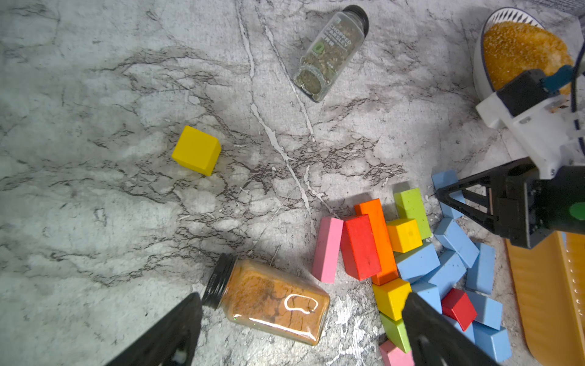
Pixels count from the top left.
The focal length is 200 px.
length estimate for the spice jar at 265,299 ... 10.1 cm.
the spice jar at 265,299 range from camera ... 16.6 cm.
